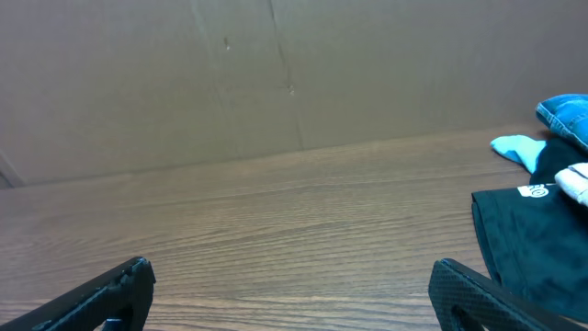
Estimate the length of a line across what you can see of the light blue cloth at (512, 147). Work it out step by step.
True size ≈ 7.3 cm
Edge pixels: (493, 140), (538, 157)
Size in the image = sqrt((538 - 493)^2 + (157 - 140)^2) = 48 px
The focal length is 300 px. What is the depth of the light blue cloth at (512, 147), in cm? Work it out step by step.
Distance = focal length * true size / size in the image = 300 * 7.3 / 48 = 45.6 cm
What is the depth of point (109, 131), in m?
0.701
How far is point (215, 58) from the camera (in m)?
0.580
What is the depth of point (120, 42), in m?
0.593
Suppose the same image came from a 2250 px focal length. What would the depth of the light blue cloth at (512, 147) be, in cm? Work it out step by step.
Distance = focal length * true size / size in the image = 2250 * 7.3 / 48 = 342.2 cm
